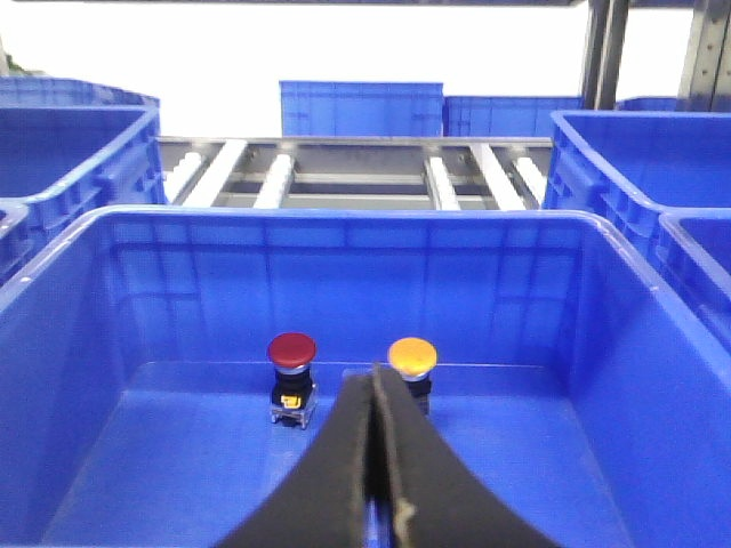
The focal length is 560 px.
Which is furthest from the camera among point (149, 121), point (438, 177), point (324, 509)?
point (438, 177)

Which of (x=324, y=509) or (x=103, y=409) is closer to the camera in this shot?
(x=324, y=509)

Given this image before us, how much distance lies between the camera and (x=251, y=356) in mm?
529

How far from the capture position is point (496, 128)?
5.460 feet

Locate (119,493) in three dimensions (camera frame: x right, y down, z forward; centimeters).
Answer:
(-18.0, 16.6, 40.6)

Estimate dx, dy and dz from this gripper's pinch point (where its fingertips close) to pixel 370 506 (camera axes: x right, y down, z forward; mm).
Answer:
(-1, 6, -31)

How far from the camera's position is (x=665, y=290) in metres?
0.361

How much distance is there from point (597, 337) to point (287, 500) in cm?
41.1

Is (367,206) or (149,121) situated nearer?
(149,121)

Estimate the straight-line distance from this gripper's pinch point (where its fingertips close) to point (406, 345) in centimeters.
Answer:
32.7

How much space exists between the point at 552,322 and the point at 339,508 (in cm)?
46.9

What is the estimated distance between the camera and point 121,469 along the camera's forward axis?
1.391 ft

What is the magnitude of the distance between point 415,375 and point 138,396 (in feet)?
0.812

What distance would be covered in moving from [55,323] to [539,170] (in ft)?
2.908

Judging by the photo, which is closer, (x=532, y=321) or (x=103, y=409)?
(x=103, y=409)

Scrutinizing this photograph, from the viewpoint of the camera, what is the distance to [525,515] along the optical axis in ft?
1.290

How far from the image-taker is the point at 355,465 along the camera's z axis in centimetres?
8.0

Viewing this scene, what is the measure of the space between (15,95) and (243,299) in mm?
1272

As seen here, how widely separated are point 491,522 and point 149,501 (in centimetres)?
40.2

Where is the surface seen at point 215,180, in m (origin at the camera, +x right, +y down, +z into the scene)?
(-0.249, -0.131, 0.907)

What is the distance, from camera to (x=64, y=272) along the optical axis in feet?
1.330

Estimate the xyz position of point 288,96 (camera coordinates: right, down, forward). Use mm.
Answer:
(-197, -402, 1362)

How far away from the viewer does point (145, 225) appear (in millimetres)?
464

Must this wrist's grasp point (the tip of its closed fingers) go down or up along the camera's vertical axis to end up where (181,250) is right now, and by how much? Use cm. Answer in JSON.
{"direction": "up", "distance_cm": 4.2}

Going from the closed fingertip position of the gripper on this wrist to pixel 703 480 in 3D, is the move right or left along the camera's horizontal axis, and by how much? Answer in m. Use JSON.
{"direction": "right", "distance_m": 0.177}

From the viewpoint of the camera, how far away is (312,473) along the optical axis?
78 mm

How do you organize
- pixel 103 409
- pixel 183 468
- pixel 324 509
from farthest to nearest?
pixel 103 409 > pixel 183 468 > pixel 324 509
